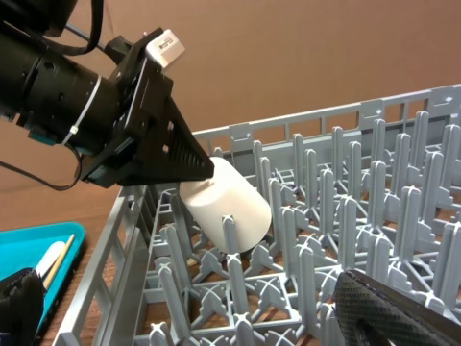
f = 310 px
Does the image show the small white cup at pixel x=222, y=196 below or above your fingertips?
above
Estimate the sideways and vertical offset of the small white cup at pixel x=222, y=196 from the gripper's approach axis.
3.0 cm to the right and 6.9 cm down
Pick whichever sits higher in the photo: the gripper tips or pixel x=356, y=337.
the gripper tips
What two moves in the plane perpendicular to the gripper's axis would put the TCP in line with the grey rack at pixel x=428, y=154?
23.8 cm to the right and 4.1 cm down
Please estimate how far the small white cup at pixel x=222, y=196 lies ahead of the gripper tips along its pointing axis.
17.9 cm
